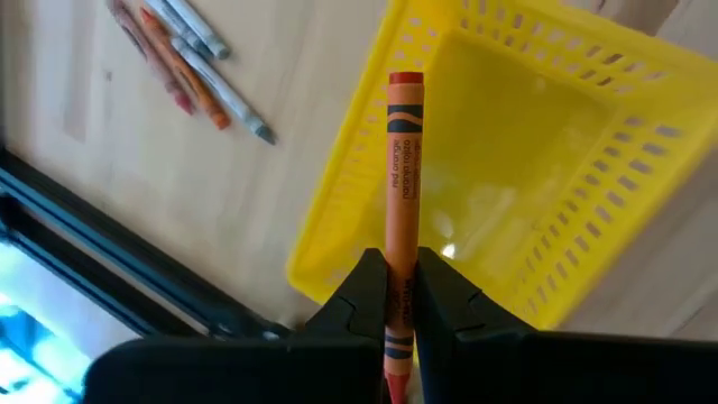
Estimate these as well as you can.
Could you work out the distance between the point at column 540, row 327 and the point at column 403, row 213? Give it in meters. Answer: 0.093 m
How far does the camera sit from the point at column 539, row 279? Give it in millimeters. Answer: 160 mm
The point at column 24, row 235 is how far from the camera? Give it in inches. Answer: 12.9 in
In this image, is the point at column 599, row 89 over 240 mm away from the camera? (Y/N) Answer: N
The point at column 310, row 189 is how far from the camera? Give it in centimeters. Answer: 22.8 cm
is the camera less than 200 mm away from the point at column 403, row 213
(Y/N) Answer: Y
